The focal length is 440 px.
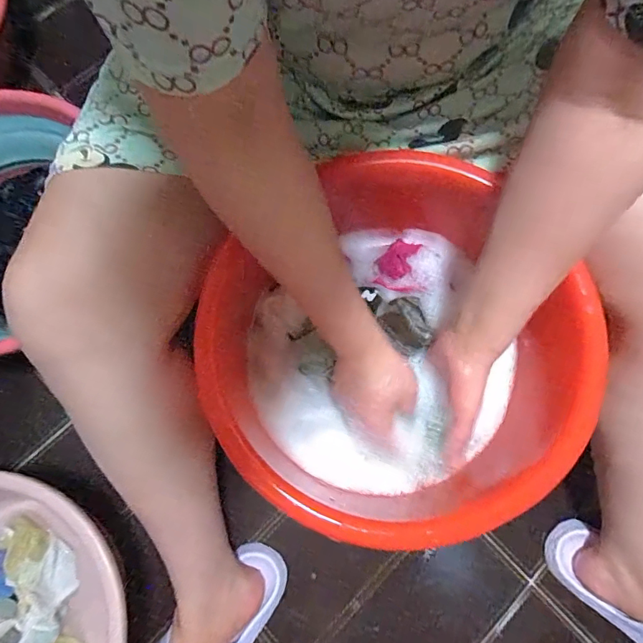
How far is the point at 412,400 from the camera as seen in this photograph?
0.436 m

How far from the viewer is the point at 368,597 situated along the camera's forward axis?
0.609m

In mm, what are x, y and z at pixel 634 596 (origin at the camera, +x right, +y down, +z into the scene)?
(385, 338, 546)

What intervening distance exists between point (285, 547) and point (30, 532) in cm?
33.0

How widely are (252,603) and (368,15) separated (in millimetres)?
628

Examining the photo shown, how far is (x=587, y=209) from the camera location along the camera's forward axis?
0.327 m

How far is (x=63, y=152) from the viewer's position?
362 millimetres

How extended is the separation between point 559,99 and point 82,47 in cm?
92.6

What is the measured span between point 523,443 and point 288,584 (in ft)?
1.215

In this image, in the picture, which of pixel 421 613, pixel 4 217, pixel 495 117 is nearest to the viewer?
pixel 495 117

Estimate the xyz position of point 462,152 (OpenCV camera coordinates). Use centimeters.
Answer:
(13.6, -16.4, 43.1)

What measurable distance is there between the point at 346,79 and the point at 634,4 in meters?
0.223

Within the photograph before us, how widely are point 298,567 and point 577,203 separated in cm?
56.3

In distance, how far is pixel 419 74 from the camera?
40.7 cm

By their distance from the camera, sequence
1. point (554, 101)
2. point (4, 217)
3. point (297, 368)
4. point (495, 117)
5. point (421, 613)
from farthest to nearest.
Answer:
point (4, 217), point (421, 613), point (297, 368), point (495, 117), point (554, 101)

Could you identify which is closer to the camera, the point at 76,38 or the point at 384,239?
the point at 384,239

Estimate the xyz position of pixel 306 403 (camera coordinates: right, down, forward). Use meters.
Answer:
(-0.016, 0.092, 0.498)

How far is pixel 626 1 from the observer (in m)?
0.250

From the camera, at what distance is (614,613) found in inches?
23.09

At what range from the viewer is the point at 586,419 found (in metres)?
0.372

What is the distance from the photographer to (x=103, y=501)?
610mm

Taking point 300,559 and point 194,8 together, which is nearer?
point 194,8
